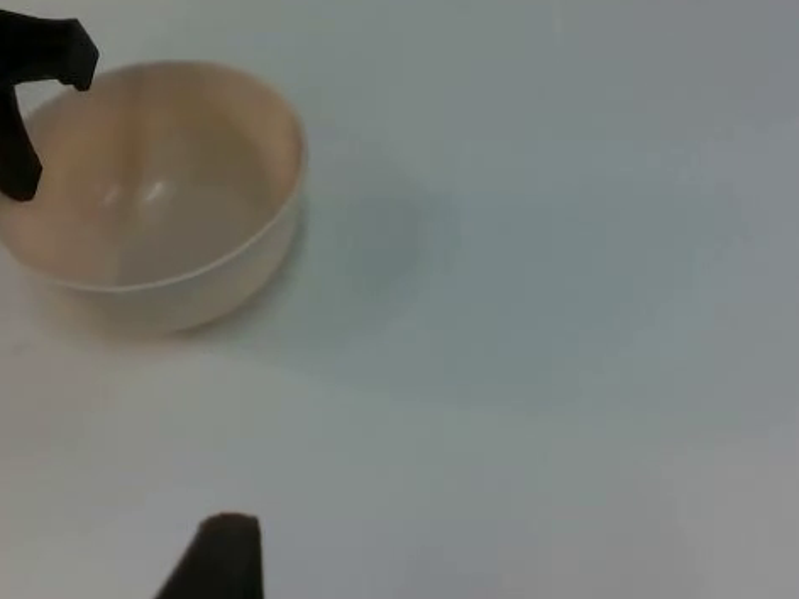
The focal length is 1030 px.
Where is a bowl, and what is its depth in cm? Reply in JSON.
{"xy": [163, 212], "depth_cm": 53.9}
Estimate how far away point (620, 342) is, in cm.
48.3
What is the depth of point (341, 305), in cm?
50.0
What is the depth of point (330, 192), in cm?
55.2
